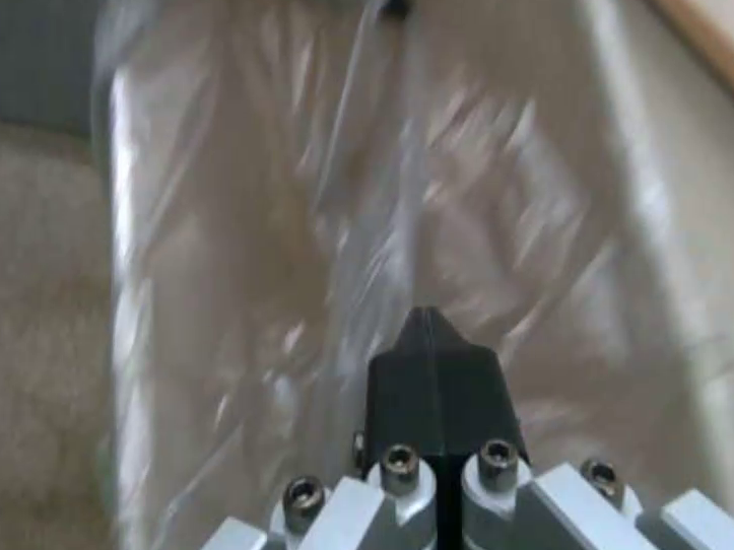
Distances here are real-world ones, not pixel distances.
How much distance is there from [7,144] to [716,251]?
654 mm

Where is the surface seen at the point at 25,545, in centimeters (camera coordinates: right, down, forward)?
(-25.6, 15.3, 37.7)

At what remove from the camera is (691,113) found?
1.029 ft

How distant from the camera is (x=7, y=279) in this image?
1.547 ft

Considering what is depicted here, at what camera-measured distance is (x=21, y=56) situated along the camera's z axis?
1.673 feet

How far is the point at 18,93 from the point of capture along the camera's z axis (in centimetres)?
53.0

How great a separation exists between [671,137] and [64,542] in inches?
19.70

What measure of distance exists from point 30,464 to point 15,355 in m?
0.08

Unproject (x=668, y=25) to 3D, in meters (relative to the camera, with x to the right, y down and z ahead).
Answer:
(0.209, -0.130, 0.333)

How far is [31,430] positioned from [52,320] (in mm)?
85

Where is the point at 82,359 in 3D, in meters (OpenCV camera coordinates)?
(-0.262, 0.059, 0.464)

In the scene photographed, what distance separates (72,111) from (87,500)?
328mm

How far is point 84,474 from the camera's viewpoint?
41.8 cm

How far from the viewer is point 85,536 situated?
39.7 cm

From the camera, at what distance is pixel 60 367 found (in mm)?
452

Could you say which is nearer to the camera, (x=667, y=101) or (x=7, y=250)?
(x=667, y=101)

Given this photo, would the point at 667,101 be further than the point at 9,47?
No

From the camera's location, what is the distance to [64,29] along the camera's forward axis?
50.8 cm

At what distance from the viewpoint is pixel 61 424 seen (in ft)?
1.40

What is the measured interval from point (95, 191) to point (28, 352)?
167 millimetres
